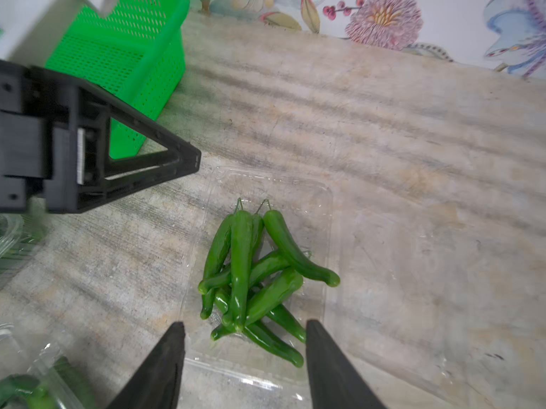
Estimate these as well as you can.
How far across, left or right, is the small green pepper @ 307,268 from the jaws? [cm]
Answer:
right: 5.5
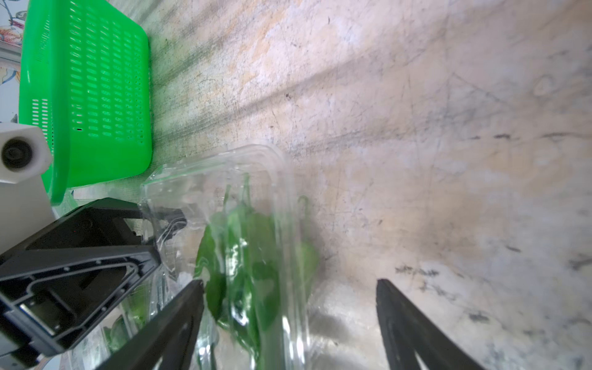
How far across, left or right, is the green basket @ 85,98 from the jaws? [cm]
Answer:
left: 21.8
